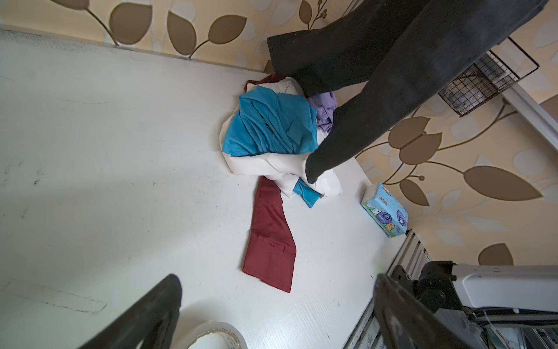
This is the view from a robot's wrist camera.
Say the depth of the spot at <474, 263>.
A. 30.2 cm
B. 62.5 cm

B.

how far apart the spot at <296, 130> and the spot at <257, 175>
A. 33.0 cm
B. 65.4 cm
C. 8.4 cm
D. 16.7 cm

D.

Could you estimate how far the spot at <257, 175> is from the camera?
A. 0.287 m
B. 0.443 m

B.

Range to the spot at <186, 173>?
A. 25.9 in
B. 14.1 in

B.

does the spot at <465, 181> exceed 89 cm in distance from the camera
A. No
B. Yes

A.

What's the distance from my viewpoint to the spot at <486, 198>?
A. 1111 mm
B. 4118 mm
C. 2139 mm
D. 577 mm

D.

